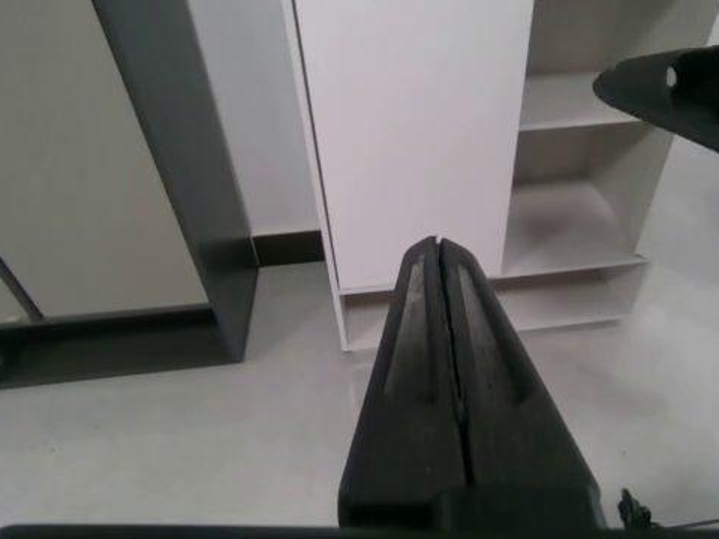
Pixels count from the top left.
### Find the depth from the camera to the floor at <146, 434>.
78.2 cm

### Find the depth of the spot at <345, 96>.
59.5 cm

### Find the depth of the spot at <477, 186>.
68.2 cm

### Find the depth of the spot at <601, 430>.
72.5 cm

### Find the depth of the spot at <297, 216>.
103.2 cm

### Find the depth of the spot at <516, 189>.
94.9 cm

